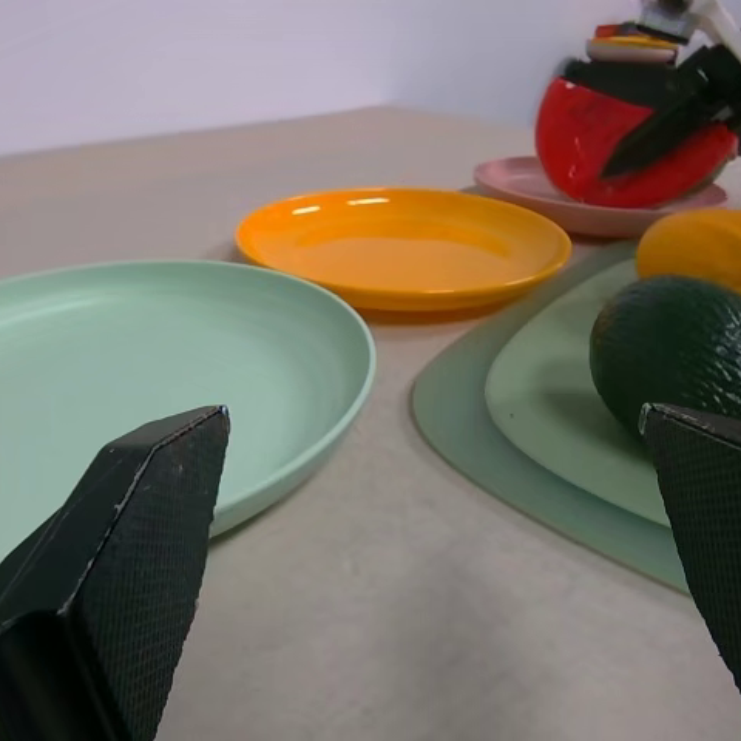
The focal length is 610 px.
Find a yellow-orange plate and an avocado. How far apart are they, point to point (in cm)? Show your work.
Yellow-orange plate: at (403, 243), depth ≈ 37.3 cm
Avocado: at (721, 378), depth ≈ 16.0 cm
Offset in the image plane ≈ 11.3 cm
Depth offset = 37.3 - 16.0 = 21.3 cm
Distance = √(offset in the image plane² + depth offset²) = √(11.3² + 21.3²) = 24.1 cm
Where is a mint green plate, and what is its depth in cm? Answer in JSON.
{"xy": [87, 385], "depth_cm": 22.1}
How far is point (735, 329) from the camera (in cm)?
16.5
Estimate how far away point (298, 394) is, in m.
0.220
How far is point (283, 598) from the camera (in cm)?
14.2
